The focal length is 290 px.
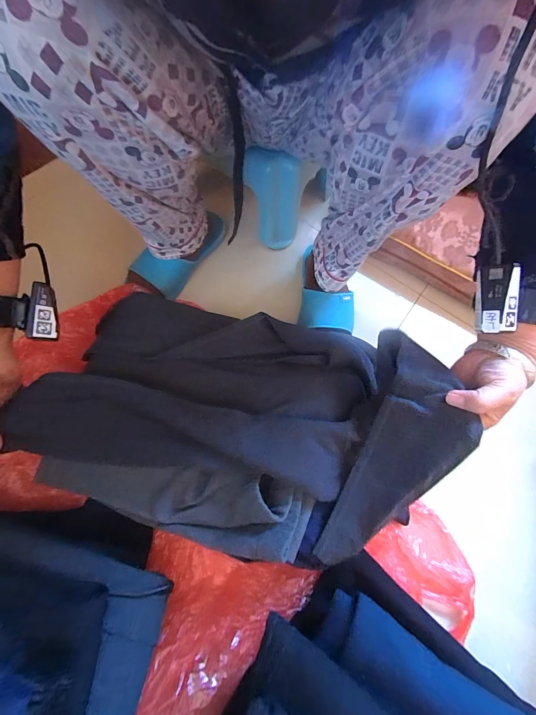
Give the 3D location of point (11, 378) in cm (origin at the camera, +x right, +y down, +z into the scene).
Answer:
(-31.5, 2.4, 35.9)

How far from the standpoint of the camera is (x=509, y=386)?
0.950 ft

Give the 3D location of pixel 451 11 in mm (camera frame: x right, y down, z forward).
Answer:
(105, -198, 159)

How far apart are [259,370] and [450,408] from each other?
211 mm

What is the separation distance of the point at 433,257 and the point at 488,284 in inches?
11.73

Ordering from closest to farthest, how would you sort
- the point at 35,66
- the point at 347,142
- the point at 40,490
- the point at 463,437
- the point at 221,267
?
the point at 35,66
the point at 347,142
the point at 463,437
the point at 40,490
the point at 221,267

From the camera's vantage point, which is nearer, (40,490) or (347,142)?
(347,142)

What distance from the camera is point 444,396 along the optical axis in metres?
0.31

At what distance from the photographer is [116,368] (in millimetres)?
385

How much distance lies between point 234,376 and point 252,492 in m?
0.13

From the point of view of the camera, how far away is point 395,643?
33.6 centimetres

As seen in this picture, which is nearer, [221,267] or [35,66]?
[35,66]

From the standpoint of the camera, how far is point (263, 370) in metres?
0.38

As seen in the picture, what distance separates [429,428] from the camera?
1.020 feet

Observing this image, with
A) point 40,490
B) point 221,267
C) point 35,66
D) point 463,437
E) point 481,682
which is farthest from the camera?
point 221,267

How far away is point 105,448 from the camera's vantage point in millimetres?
343

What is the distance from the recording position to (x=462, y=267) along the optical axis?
1.773 ft

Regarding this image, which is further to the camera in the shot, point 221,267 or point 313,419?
point 221,267

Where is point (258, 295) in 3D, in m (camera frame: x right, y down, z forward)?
(-0.019, -0.128, 0.596)

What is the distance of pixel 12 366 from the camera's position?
14.07 inches

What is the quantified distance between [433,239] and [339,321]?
248mm

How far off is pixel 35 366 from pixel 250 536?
44.2 centimetres

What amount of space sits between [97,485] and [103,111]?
36.4 cm
